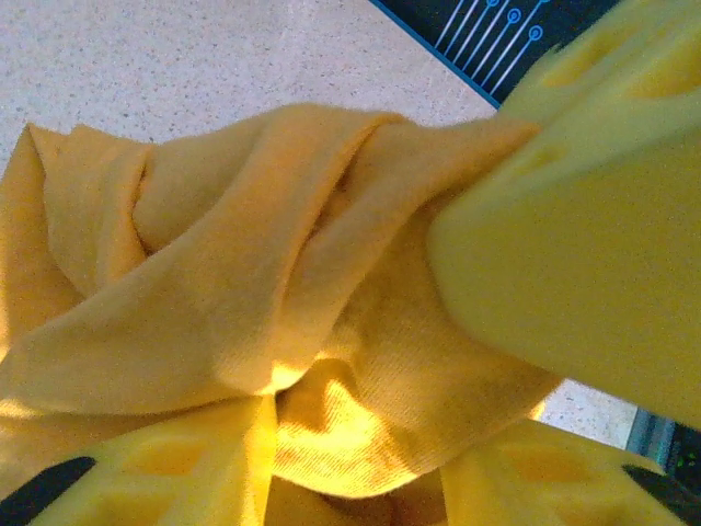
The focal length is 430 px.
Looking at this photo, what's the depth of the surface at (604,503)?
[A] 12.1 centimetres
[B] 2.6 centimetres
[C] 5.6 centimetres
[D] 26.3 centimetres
[C] 5.6 centimetres
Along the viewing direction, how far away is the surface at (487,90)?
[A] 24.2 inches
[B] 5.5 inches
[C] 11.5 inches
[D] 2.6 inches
[A] 24.2 inches
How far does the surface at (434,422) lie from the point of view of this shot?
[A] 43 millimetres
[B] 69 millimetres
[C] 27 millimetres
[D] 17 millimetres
[B] 69 millimetres
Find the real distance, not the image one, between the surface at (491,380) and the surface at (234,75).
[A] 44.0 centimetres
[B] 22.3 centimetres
[A] 44.0 centimetres
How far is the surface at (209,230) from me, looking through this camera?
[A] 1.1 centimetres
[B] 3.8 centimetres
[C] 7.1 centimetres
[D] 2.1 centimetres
[C] 7.1 centimetres
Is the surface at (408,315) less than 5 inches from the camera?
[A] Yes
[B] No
[A] Yes
